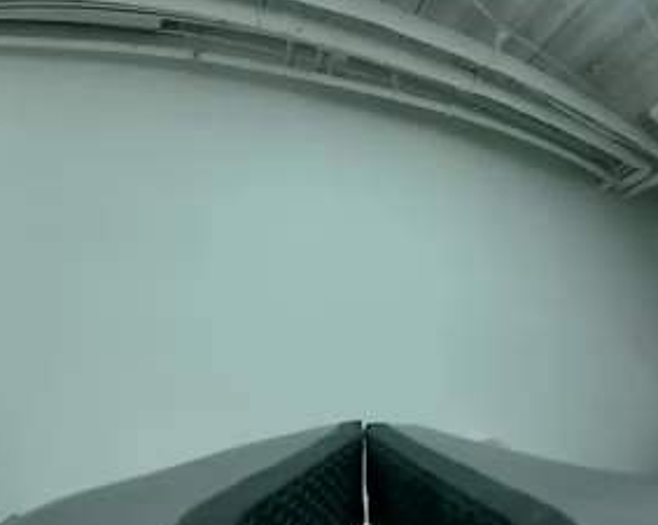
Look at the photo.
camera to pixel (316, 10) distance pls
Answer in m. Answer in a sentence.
The range from the camera to pixel (316, 10) is 1.41 m.
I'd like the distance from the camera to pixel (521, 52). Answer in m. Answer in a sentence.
From the viewpoint of this photo, pixel (521, 52) is 1.59 m away.
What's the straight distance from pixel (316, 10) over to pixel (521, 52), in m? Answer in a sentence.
The segment joining pixel (316, 10) and pixel (521, 52) has a length of 1.14 m.
